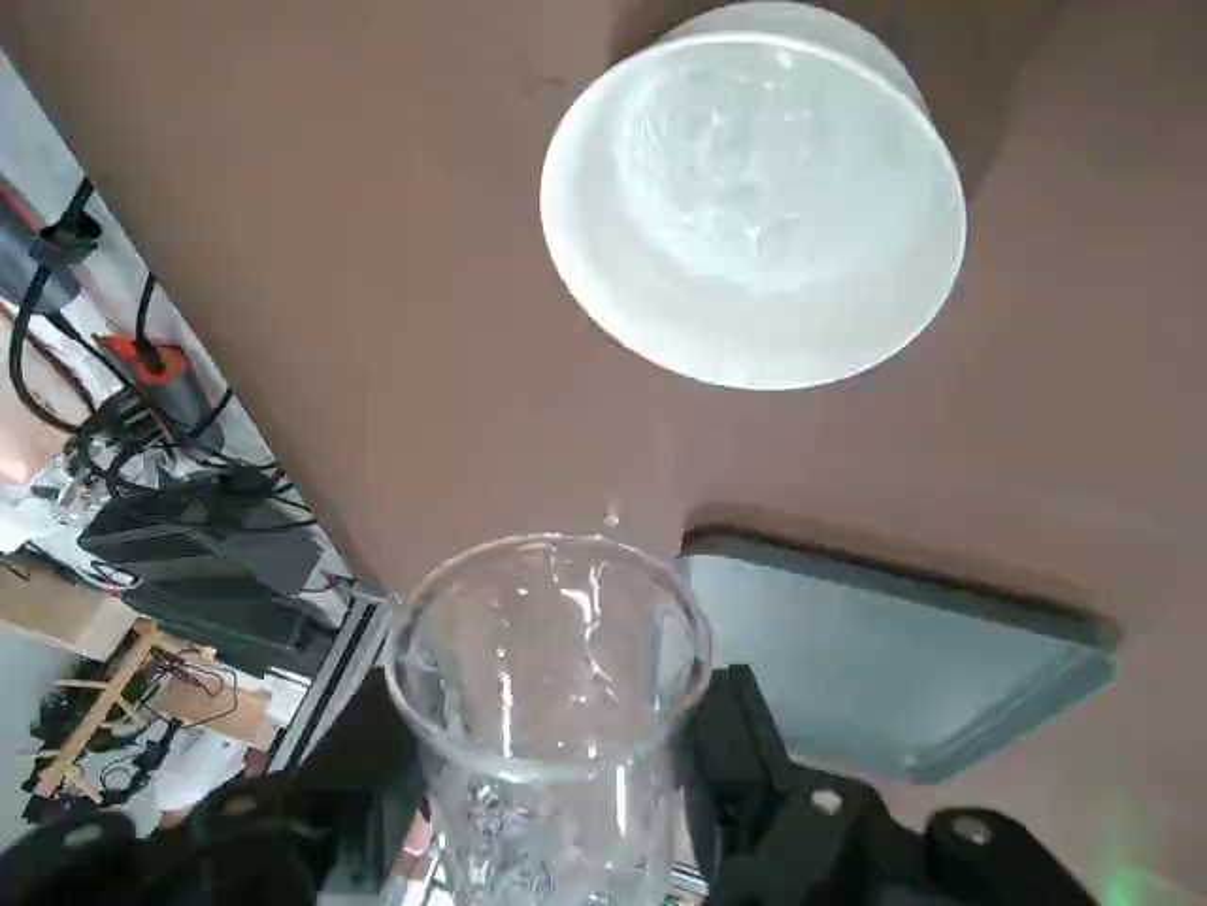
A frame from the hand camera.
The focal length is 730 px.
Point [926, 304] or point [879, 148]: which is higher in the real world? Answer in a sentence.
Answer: It's point [926, 304].
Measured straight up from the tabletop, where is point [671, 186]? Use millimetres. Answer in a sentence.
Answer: It's 16 mm up.
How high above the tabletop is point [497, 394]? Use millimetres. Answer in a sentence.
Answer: Its height is 0 mm.
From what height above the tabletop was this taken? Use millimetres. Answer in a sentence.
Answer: The camera is at 214 mm.
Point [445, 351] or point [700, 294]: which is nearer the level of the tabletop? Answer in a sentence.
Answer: It's point [445, 351].
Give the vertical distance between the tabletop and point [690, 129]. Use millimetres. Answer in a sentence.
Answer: Its height is 17 mm.
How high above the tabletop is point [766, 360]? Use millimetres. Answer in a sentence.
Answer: Its height is 40 mm.
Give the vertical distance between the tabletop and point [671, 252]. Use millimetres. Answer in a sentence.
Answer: Its height is 21 mm.
